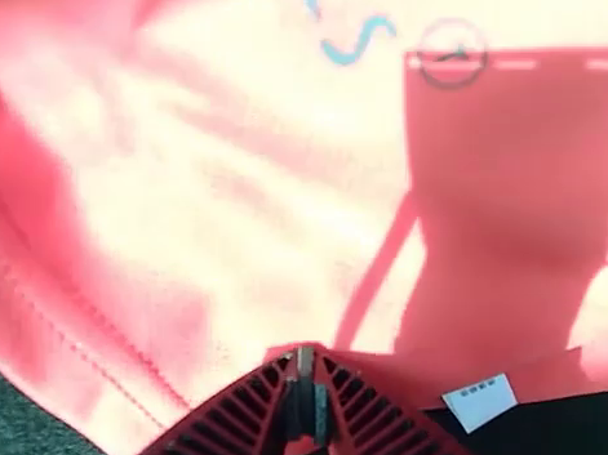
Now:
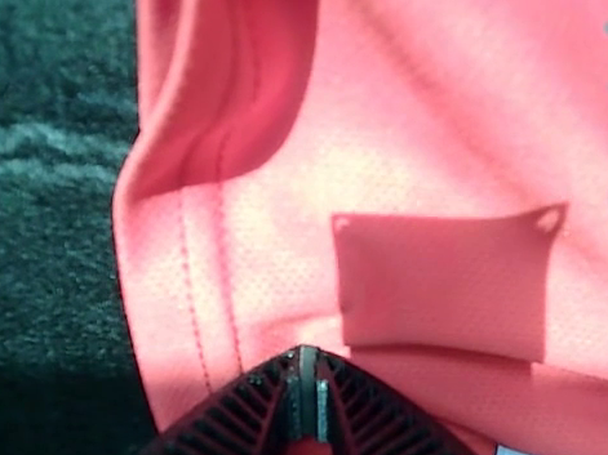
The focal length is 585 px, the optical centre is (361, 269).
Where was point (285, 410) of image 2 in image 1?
on the gripper
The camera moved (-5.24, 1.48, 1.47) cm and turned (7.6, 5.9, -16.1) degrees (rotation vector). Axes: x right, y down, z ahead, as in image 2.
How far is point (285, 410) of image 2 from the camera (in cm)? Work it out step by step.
Match in image 1: it moves with the camera, so can't triangulate
Depth by eye ≈ 11.2 cm
